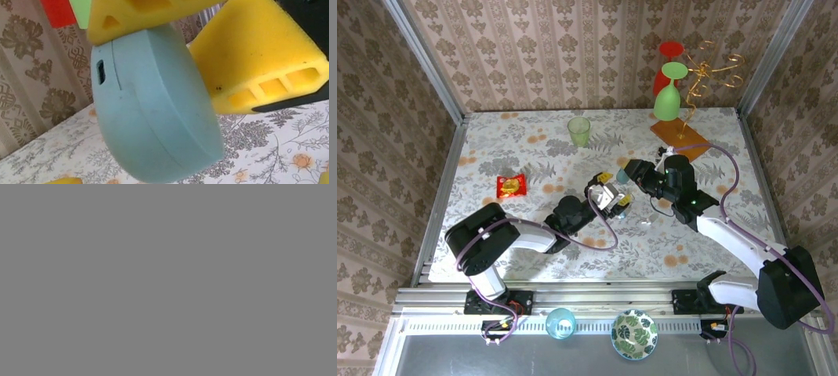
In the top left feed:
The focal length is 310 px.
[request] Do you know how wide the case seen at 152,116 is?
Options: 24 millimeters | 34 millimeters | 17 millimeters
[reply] 34 millimeters
